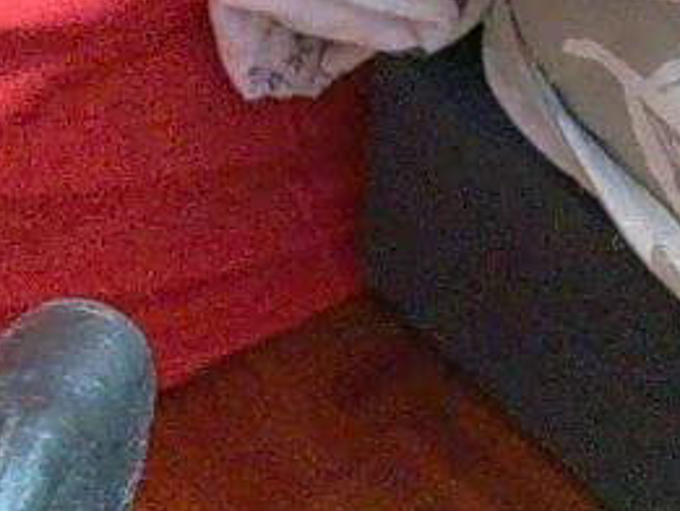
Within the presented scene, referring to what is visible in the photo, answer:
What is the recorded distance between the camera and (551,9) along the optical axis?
1.460 ft

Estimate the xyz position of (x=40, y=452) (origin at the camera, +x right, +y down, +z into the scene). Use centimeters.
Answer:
(-2.1, 1.4, 7.2)

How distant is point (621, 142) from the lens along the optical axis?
44.9 cm

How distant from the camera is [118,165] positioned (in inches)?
21.26

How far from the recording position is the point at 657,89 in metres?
0.41

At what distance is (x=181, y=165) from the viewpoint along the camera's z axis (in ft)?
1.85

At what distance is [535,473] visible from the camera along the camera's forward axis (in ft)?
2.12

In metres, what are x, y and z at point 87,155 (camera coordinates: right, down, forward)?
(-0.126, -0.049, 0.526)

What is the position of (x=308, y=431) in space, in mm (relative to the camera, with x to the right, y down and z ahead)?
(-20, 112, 663)

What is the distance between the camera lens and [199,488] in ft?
2.10

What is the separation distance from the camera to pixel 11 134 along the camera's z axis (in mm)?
493

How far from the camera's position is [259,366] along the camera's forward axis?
2.267 feet
